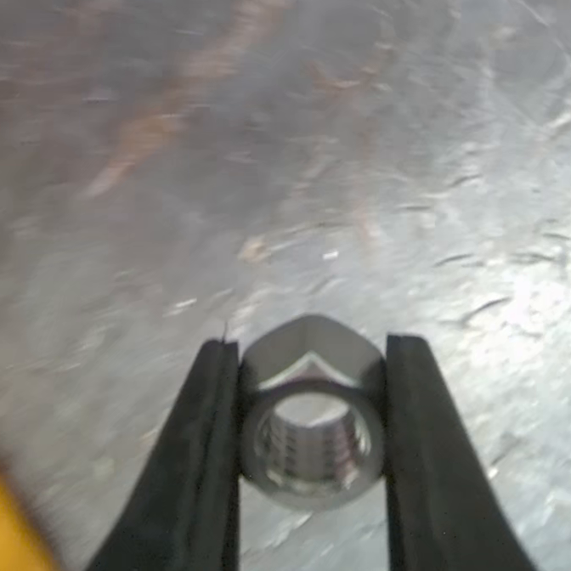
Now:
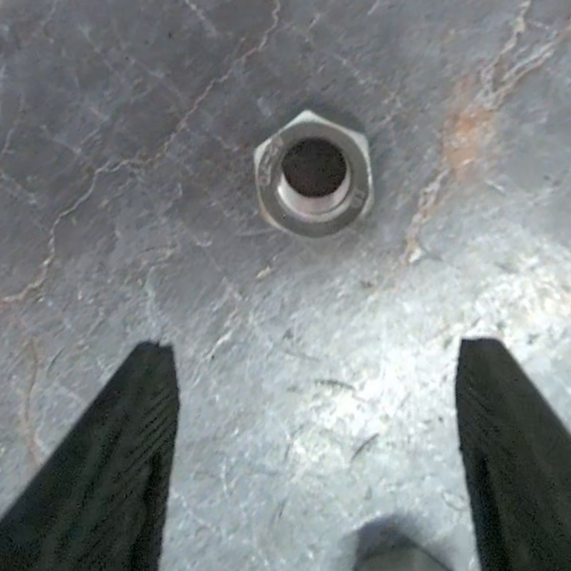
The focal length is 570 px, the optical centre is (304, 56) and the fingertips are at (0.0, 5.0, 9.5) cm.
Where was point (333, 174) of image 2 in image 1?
out of view
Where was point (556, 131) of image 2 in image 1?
out of view
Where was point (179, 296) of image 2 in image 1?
[518, 75]
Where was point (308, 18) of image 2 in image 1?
out of view
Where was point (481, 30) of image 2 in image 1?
out of view
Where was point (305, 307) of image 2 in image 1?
out of view
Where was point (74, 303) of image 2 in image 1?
[409, 87]
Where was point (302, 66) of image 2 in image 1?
out of view
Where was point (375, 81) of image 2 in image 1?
out of view
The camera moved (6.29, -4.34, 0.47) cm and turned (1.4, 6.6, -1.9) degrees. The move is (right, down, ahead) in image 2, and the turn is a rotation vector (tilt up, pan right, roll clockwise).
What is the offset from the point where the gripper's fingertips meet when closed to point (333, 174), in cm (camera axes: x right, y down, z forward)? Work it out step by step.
In image 1: out of view, so can't triangulate
Depth ~ 12.9 cm
Right of the camera ~ 0.6 cm
Down from the camera ~ 2.5 cm
From the fingertips = (right, down, depth) - fingertips = (0.6, 2.5, 12.9) - (0.0, 5.0, 9.5) = (0.6, -2.5, 3.4) cm
Would the fingertips close on that exact spot? no
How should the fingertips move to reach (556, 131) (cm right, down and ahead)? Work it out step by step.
In image 1: out of view, so can't triangulate
Depth ~ 12.7 cm
Right of the camera = (x - centre x) * depth / focal length = (556 - 304) * 12.7 / 570 = 5.6 cm
Down from the camera = (y - centre y) * depth / focal length = (131 - 56) * 12.7 / 570 = 1.7 cm
From the fingertips = (right, down, depth) - fingertips = (5.6, 1.7, 12.7) - (0.0, 5.0, 9.5) = (5.6, -3.3, 3.2) cm
Would the fingertips close on that exact spot? no
